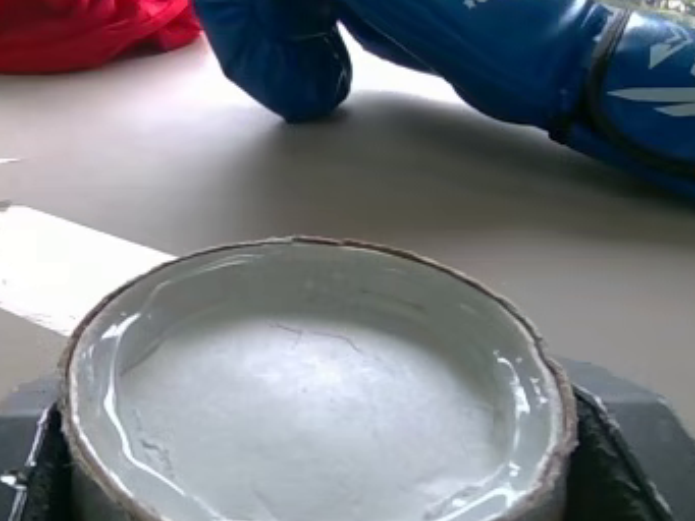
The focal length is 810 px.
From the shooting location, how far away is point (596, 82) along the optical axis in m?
0.334

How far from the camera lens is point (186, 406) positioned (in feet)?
0.255

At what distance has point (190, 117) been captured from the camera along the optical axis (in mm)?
413

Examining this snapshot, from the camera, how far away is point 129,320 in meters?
0.086

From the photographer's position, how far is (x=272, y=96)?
15.73 inches

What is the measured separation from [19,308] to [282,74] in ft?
0.667

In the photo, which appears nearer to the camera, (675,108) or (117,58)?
(675,108)

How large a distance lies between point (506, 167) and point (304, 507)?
320mm

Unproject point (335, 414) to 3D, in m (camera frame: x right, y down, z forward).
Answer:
(-0.001, 0.015, 0.079)

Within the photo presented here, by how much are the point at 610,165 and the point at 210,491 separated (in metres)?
0.345

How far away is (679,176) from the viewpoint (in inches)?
13.14

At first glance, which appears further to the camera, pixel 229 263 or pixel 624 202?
pixel 624 202

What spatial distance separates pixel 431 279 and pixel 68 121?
13.60 inches

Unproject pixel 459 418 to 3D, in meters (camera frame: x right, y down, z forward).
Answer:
(0.010, 0.015, 0.079)

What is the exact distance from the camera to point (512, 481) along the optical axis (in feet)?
0.235

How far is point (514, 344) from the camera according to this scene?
86mm

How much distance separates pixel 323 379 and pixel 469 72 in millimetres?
288

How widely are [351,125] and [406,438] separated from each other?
34.9 centimetres

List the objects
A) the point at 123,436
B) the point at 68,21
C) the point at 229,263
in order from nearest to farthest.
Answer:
1. the point at 123,436
2. the point at 229,263
3. the point at 68,21

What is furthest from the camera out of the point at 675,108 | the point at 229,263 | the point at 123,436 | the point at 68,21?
the point at 68,21

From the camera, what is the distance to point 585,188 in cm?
35.6

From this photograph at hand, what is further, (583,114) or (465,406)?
(583,114)

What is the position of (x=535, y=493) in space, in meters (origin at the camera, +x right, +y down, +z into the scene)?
(0.016, 0.020, 0.071)
